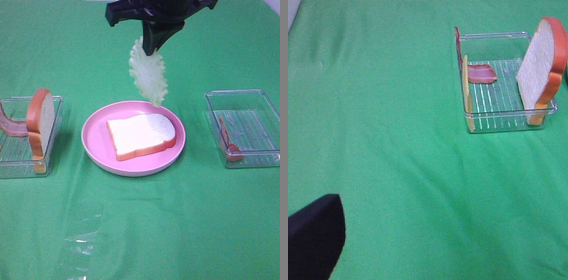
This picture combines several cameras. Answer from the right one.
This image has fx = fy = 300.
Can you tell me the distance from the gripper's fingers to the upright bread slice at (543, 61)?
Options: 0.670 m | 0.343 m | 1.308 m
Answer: 0.343 m
